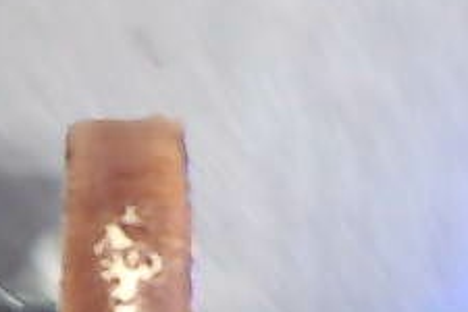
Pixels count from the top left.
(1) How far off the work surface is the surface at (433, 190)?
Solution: It's 0 mm up.
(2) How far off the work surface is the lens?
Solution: The camera is at 296 mm.
